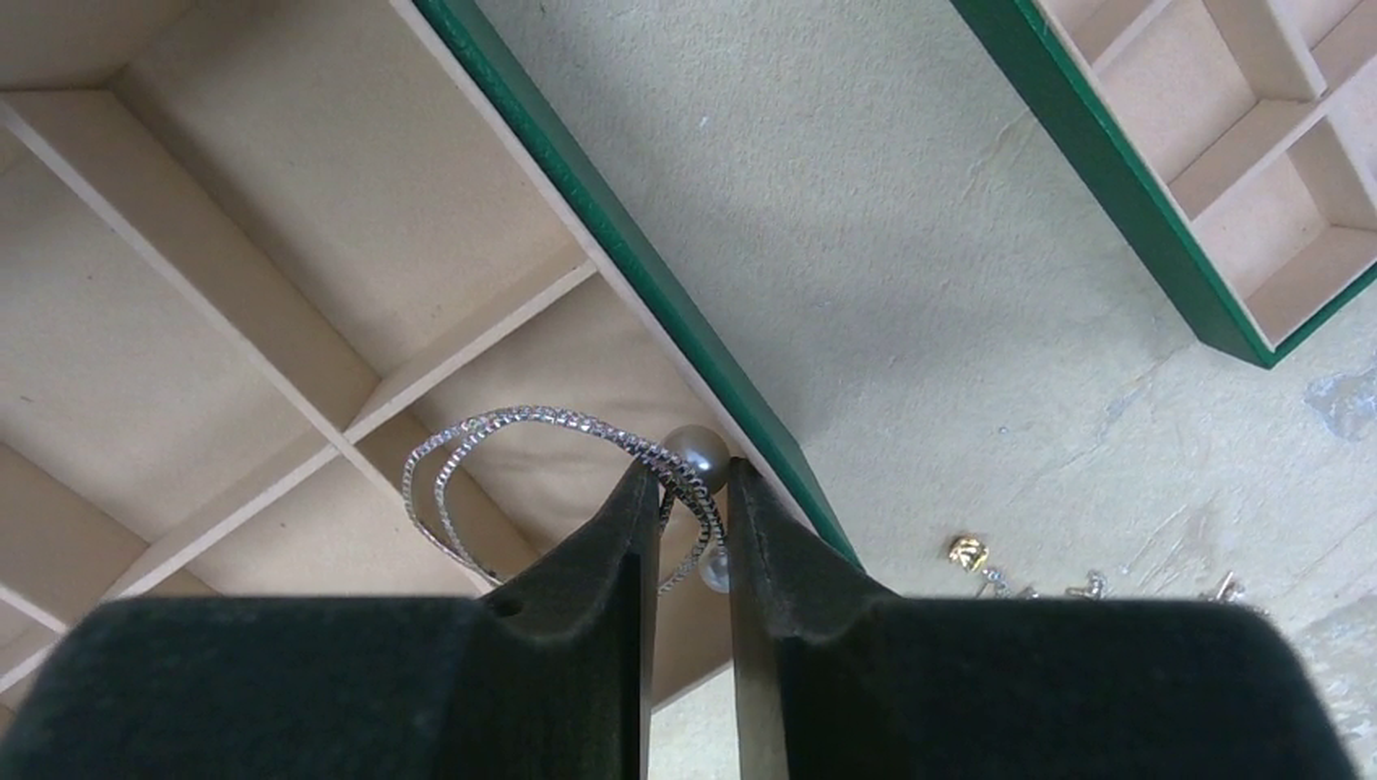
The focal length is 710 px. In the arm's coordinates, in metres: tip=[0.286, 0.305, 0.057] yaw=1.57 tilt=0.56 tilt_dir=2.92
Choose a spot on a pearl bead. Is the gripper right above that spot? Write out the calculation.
Pearl bead: at (695, 442)
Spot straight below the gripper: (676, 409)
Error right in the picture ≈ 0.000 m
Error up in the picture ≈ 0.008 m (as if seen from straight overhead; perspective puts the point's pixel below the landing spot)
Picture right, in the arm's axes = (cos(yaw), sin(yaw)) = (cos(1.57), sin(1.57)) = (0.001, 1.000)
Picture up, in the arm's axes = (-sin(yaw), cos(yaw)) = (-1.000, 0.001)
Move = error right × picture right + error up × picture up = 0.000 × (0.001, 1.000) + 0.008 × (-1.000, 0.001) = (-0.008, 0.000) m
New position = tip + move = (0.286, 0.305) + (-0.008, 0.000) = (0.278, 0.305) m
Length of the move = √((-0.008)² + 0.000²) = 0.008 m
Lined up (within 0.02 m)? 0.008 < 0.02, so yes
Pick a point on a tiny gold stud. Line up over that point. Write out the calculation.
Tiny gold stud: at (968, 553)
Spot straight below the gripper: (676, 409)
Error right in the picture ≈ 0.094 m
Error up in the picture ≈ -0.058 m
Picture right, in the arm's axes = (cos(yaw), sin(yaw)) = (cos(1.57), sin(1.57)) = (0.001, 1.000)
Picture up, in the arm's axes = (-sin(yaw), cos(yaw)) = (-1.000, 0.001)
Move = error right × picture right + error up × picture up = 0.094 × (0.001, 1.000) + (-0.058) × (-1.000, 0.001) = (0.058, 0.094) m
New position = tip + move = (0.286, 0.305) + (0.058, 0.094) = (0.344, 0.399) m
Length of the move = √(0.058² + 0.094²) = 0.110 m
Lined up before the move (within 0.02 m)? 0.110 ≥ 0.02, so no
